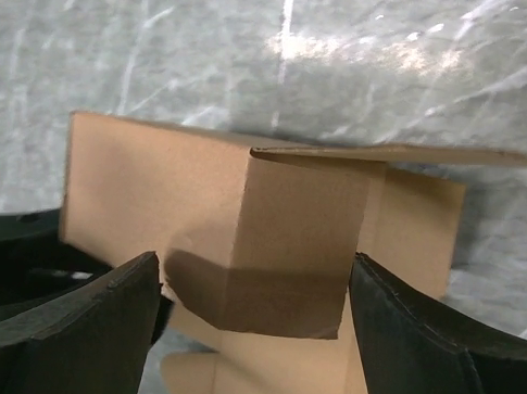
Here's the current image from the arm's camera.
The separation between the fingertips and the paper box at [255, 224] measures 0.7 in.
